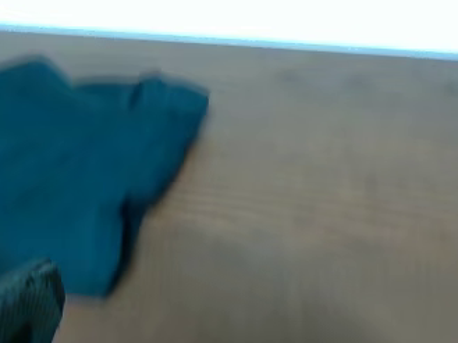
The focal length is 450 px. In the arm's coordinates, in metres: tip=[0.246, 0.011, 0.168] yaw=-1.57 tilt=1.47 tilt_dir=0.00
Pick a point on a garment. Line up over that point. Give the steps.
Garment: pixel (2, 171)
Spot straight below the gripper: below the image
Offset right in the image ~ -0.182 m
Offset up in the image ~ 0.179 m
Image right, in the arm's axes = (cos(yaw), sin(yaw)) = (cos(-1.57), sin(-1.57)) = (0.001, -1.000)
Image up, in the arm's axes = (-sin(yaw), cos(yaw)) = (1.000, 0.001)
Move = offset right * image right + offset up * image up = -0.182 * (0.001, -1.000) + 0.179 * (1.000, 0.001) = (0.179, 0.182) m
Goal = tip + move = (0.246, 0.011) + (0.179, 0.182) = (0.425, 0.193) m
Length of the move = sqrt(0.179**2 + 0.182**2) = 0.255 m
Lined up already (within 0.02 m)? 0.255 >= 0.02, so no
